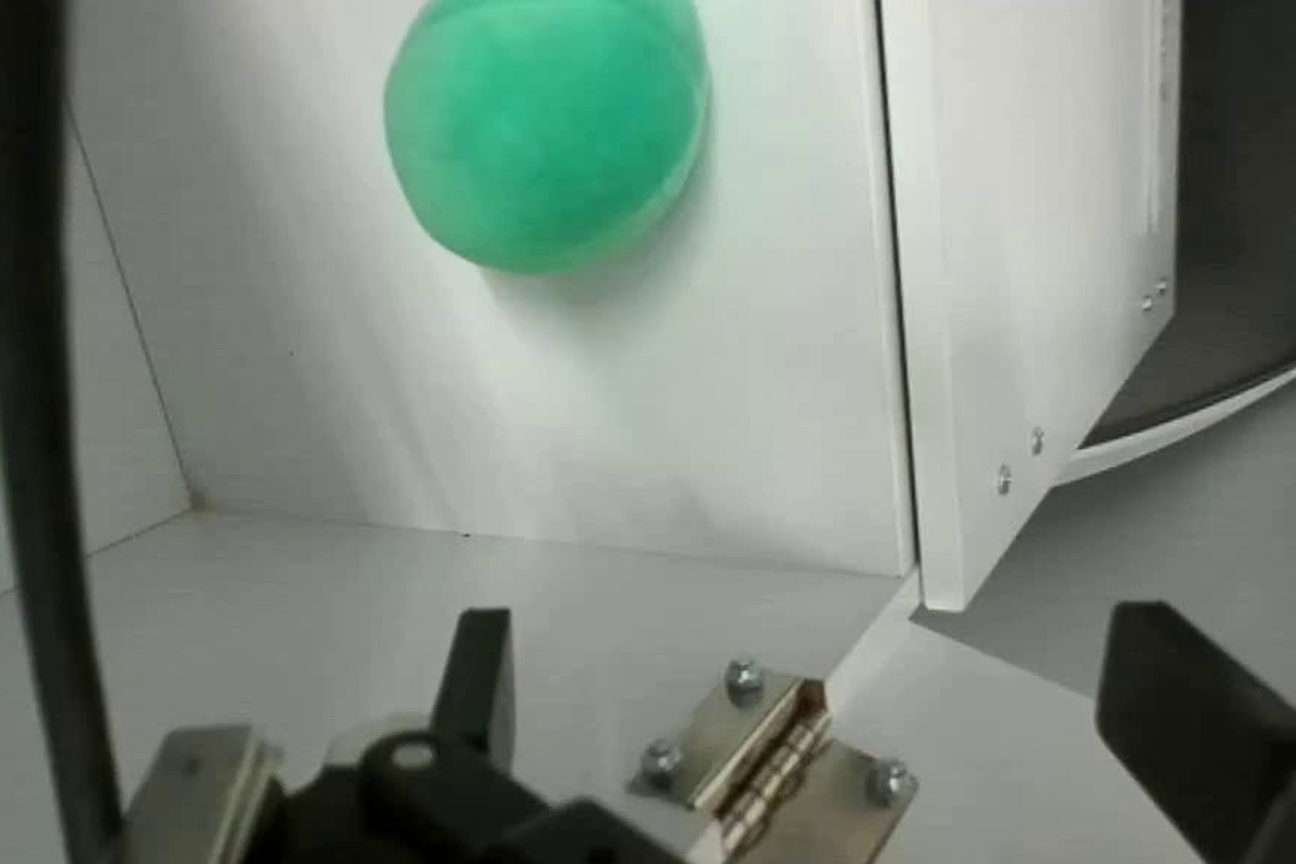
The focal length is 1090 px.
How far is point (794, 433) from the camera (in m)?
0.251
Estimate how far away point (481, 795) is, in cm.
10.8
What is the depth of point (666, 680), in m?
0.224
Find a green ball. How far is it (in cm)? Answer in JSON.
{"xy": [549, 126], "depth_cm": 19.9}
